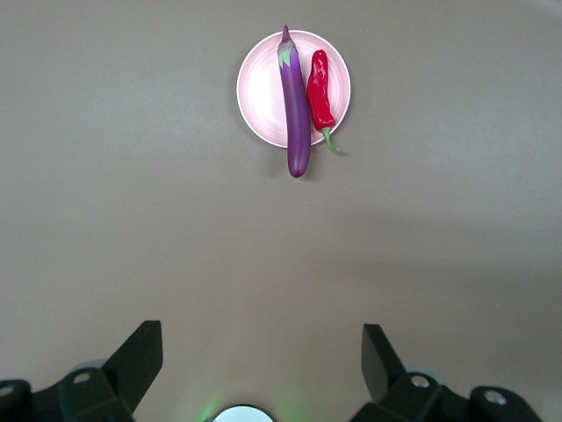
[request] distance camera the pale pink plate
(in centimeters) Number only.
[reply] 61.0
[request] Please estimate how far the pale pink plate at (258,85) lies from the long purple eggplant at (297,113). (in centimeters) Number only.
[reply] 10.2
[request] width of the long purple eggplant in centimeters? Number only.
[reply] 3.7
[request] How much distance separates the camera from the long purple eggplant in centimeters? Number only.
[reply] 56.7
